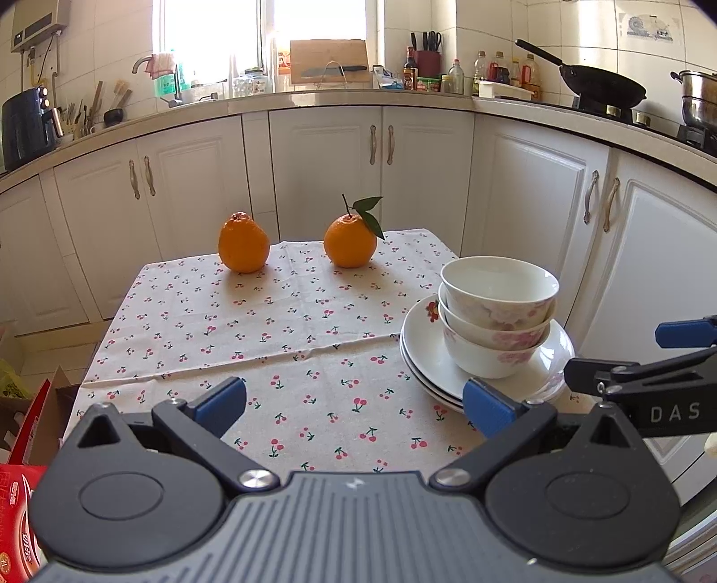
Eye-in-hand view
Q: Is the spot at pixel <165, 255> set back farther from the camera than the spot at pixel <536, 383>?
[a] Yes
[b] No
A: [a] Yes
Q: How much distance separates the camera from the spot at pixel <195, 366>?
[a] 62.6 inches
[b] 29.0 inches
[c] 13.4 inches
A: [c] 13.4 inches
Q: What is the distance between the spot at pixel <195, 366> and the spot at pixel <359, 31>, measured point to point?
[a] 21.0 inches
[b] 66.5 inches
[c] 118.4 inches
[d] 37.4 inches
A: [b] 66.5 inches
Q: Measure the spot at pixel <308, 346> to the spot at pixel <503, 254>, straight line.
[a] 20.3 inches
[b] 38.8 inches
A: [b] 38.8 inches
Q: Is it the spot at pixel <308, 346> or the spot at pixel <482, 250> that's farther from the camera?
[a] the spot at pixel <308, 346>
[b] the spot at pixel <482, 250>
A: [b] the spot at pixel <482, 250>
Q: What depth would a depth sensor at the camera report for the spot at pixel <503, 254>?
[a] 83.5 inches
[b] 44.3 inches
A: [b] 44.3 inches
